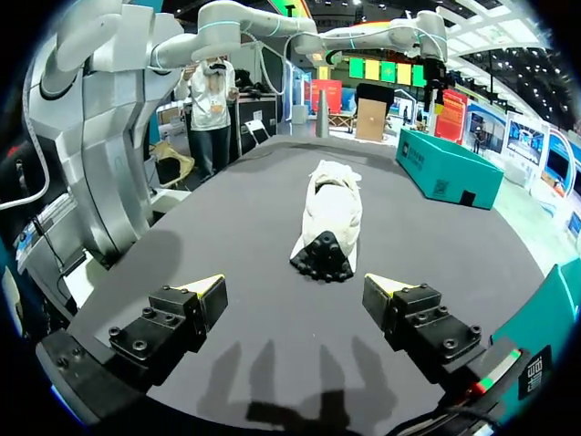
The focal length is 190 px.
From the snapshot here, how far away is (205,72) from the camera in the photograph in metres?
1.01

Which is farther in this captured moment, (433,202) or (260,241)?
(433,202)

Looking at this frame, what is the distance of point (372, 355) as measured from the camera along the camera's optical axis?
0.15 metres

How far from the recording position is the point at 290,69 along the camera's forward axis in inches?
203.05

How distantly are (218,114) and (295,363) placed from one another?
1509 millimetres

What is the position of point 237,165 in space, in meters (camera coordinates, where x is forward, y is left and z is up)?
(0.617, 0.179, 0.175)

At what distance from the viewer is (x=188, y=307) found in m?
0.07

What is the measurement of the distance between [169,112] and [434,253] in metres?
5.84

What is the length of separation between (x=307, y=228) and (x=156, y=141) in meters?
2.49

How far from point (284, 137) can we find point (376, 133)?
4.16 m

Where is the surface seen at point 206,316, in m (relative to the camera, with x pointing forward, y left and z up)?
(0.085, 0.044, -0.052)

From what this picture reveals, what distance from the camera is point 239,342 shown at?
17.3 cm

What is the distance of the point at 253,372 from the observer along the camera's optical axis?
14.5 cm

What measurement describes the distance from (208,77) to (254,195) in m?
1.25

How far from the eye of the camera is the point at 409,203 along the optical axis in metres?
0.41

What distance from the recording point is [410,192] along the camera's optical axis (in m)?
0.46

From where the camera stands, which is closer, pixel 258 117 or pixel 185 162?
pixel 185 162

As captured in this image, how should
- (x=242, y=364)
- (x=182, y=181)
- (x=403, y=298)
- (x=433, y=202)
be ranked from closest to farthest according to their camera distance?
(x=403, y=298)
(x=242, y=364)
(x=433, y=202)
(x=182, y=181)

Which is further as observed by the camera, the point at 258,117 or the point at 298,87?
the point at 298,87

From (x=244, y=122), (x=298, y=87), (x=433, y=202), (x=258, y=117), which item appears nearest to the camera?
(x=433, y=202)

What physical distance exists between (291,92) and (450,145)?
19.948 feet

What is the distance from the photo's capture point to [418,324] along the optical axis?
5.3 centimetres

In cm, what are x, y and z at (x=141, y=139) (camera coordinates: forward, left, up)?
(52.9, 57.0, 29.0)
